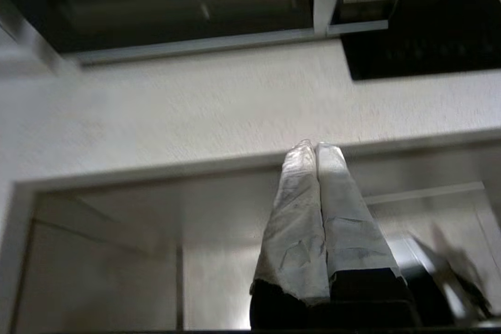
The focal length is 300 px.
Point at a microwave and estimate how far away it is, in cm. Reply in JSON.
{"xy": [97, 30], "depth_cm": 40.7}
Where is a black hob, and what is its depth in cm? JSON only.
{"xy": [446, 36], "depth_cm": 48.4}
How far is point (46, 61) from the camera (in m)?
0.44
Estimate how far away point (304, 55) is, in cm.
46.3
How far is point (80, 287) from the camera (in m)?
0.52
